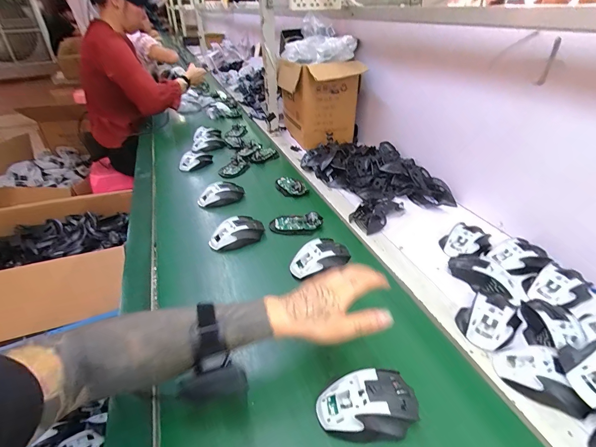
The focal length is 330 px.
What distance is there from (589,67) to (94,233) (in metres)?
1.289

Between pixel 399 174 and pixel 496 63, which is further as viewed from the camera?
pixel 399 174

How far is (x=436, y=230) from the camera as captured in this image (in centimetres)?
70.5

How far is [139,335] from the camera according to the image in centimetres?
33.7

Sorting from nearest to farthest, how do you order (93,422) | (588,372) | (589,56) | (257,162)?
(588,372) < (589,56) < (93,422) < (257,162)

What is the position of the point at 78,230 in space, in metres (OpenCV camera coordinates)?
(-0.724, 0.024, 1.078)

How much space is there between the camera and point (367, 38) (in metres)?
1.026

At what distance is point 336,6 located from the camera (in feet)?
3.418

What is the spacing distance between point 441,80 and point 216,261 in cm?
85.3

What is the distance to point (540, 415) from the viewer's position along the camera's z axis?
38.6 cm

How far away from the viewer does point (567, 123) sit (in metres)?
0.572

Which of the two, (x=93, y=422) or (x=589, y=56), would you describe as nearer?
(x=589, y=56)

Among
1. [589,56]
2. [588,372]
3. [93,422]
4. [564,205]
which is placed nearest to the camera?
[588,372]

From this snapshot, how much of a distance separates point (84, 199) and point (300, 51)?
863 millimetres

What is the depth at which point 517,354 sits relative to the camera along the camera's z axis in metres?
0.434

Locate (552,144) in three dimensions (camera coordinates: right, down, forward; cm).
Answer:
(46.9, -14.6, 60.1)

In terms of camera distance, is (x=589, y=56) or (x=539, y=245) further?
(x=539, y=245)

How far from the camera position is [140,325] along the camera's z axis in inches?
13.53

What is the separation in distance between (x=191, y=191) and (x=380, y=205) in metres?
0.530

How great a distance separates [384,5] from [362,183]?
2.324ft

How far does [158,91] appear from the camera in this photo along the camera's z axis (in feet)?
4.102

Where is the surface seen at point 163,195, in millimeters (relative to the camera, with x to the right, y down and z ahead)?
(-383, -81, 928)

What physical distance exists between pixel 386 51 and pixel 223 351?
1025 millimetres
